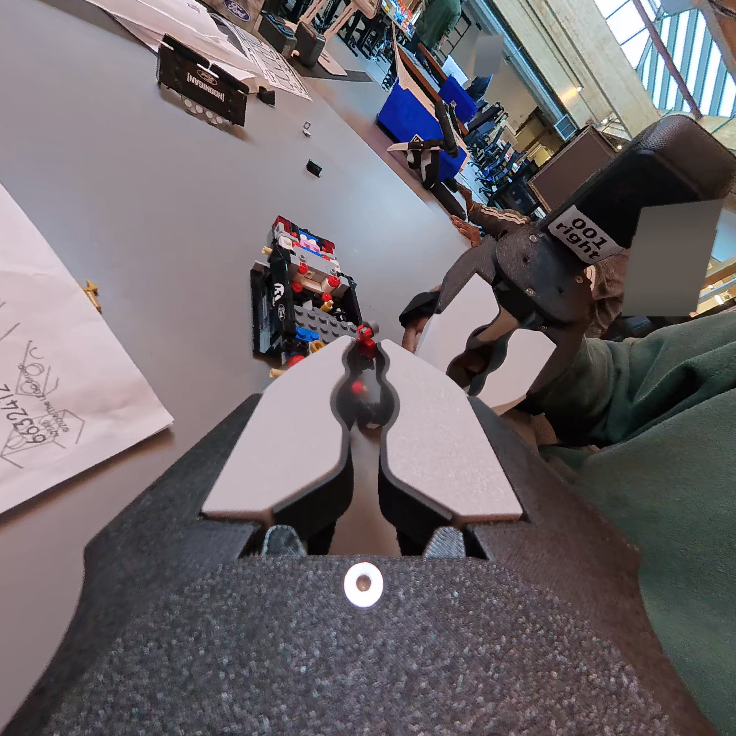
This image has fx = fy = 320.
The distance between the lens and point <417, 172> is 93.7 centimetres.
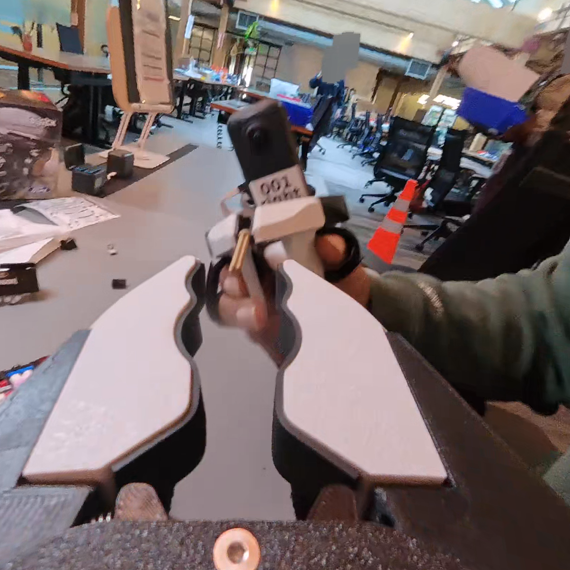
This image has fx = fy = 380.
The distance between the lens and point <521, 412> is 50.9 centimetres.
